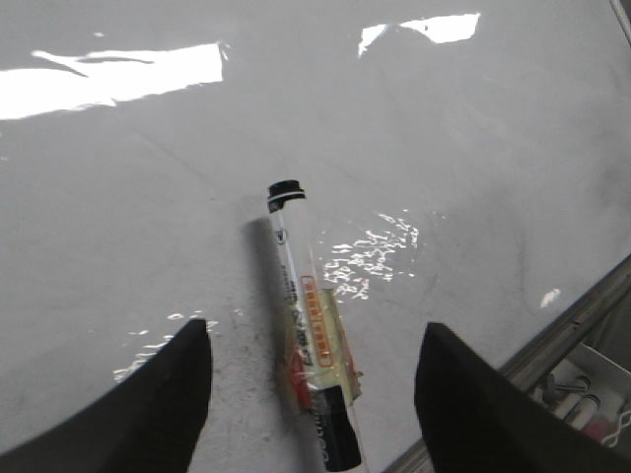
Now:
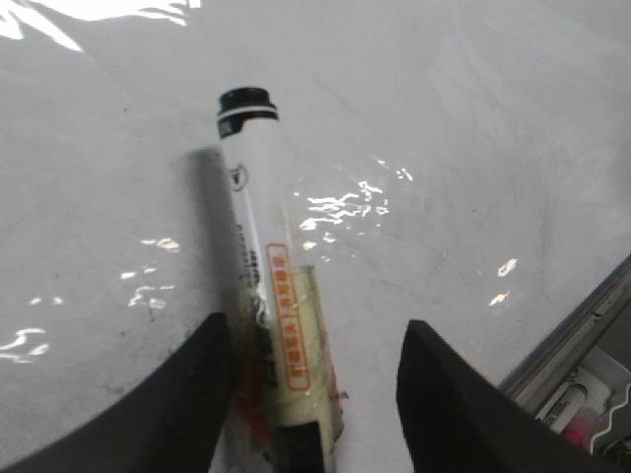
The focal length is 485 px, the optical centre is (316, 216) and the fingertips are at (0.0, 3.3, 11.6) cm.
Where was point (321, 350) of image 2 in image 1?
[339, 341]
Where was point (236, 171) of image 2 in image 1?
[280, 232]
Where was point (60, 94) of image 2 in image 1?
[176, 194]
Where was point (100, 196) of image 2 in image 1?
[201, 253]
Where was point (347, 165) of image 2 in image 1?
[356, 219]
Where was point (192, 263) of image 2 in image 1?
[256, 291]
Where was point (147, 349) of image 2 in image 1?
[232, 346]
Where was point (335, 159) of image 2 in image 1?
[347, 216]
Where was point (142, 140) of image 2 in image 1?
[222, 216]
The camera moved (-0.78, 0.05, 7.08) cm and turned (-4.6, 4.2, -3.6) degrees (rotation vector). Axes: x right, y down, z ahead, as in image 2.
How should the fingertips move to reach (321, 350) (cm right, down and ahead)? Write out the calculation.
Match in image 1: (339, 341)
Lens distortion: small
Without the rotation = (339, 341) rotated by (4.6, -4.2, 3.6) degrees = (297, 300)
Parallax in y = 300 - 350 = -50 px
Pixels from centre = 300 - 216 = 84 px
Depth = (focal length * move down - pixels from centre * move ahead) / parallax = (485 * 0.05 - 84 * 7.08) / (-50) = (24.25 - 594.72) / (-50) = -570.47 / (-50) = 11.4 cm
Right of the camera = (x - centre x) * depth / focal length = (321 - 316) * 11.4 / 485 = 0.1 cm
Down from the camera = (y - centre y) * depth / focal length = (350 - 216) * 11.4 / 485 = 3.1 cm
From the fingertips = (right, down, depth) - fingertips = (0.1, 3.1, 11.4) - (0.0, 3.3, 11.6) = (0.1, -0.2, -0.2) cm
Between the fingers? yes
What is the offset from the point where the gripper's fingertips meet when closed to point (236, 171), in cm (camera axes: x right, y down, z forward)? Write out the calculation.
Match in image 1: (280, 232)
Lens distortion: small, but the parallax is too slight for a reliable depth
Depth by eye ≈ 11.0 cm
Right of the camera = (x - centre x) * depth / focal length = (236 - 316) * 11.0 / 485 = -1.8 cm
Down from the camera = (y - centre y) * depth / focal length = (171 - 216) * 11.0 / 485 = -1.0 cm
From the fingertips = (right, down, depth) - fingertips = (-1.8, -1.0, 11.0) - (0.0, 3.3, 11.6) = (-1.8, -4.3, -0.6) cm
Between the fingers? no
